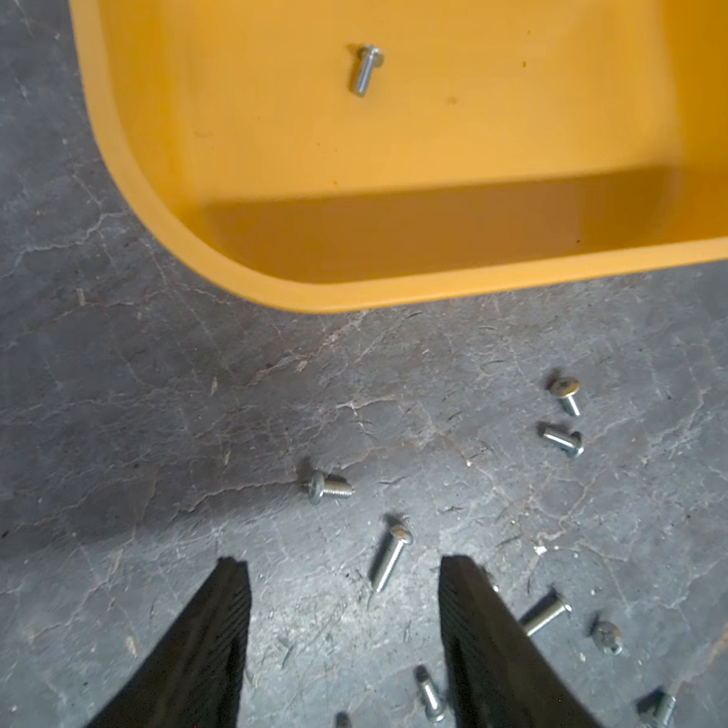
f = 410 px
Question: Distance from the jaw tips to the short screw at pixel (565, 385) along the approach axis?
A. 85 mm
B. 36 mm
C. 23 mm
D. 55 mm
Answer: A

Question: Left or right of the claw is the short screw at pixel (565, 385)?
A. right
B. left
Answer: A

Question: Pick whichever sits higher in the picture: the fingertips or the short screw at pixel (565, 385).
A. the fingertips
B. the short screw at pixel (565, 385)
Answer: B

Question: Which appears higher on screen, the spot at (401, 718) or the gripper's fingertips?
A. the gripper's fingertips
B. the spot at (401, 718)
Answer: A

